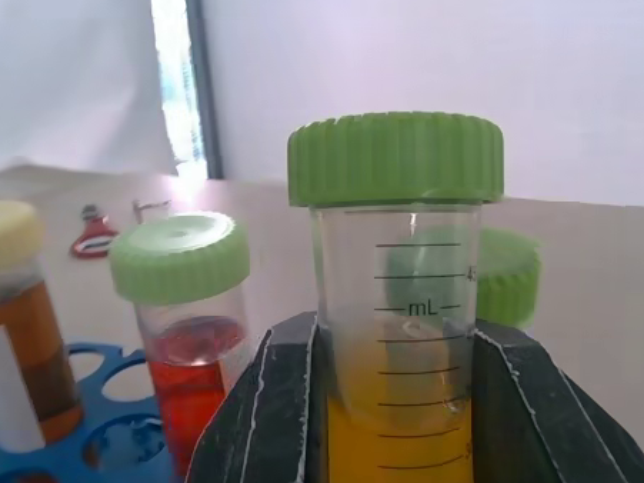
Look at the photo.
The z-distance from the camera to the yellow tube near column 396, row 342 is 82 mm.
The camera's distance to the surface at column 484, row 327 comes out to 89 mm.
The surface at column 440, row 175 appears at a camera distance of 76 mm.
